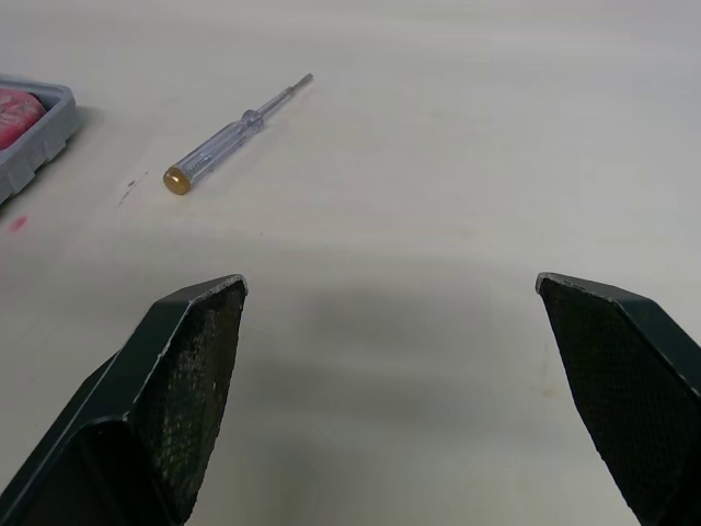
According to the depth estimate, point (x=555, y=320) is nine centimetres from the camera.
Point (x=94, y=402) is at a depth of six centimetres.
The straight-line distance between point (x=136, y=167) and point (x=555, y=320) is twenty-one centimetres.
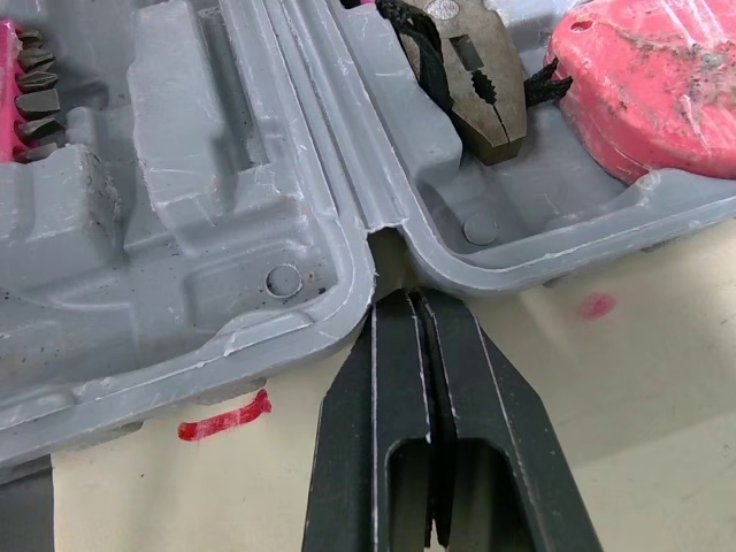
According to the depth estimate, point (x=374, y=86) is eleven centimetres from the camera.
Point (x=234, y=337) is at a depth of eight centimetres.
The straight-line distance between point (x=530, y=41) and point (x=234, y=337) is eleven centimetres.
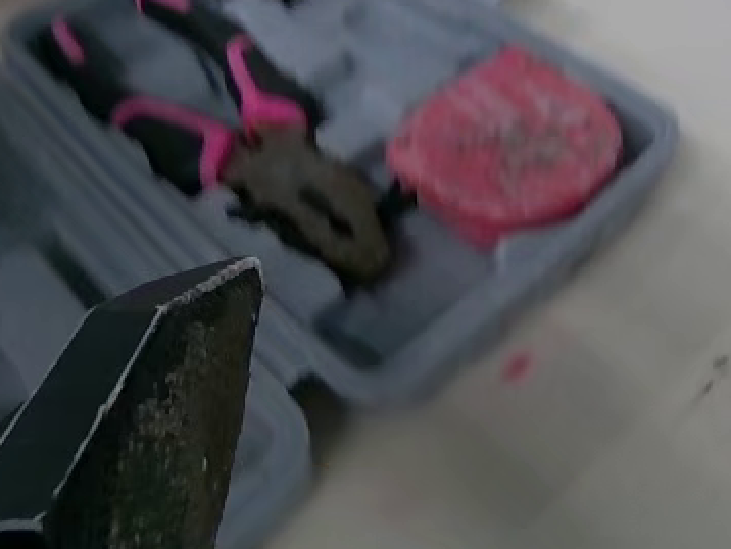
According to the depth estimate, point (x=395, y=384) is eighteen centimetres from the camera.
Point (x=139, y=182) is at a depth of twenty-three centimetres.
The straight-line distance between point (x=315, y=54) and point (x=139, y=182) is seven centimetres.
